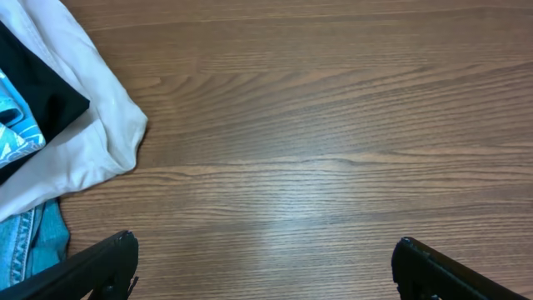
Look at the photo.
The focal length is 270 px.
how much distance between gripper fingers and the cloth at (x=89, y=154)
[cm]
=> 27.7
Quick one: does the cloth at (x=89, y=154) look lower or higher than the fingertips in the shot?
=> higher
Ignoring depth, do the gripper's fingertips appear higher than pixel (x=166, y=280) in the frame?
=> yes
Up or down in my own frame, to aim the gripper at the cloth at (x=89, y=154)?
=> down
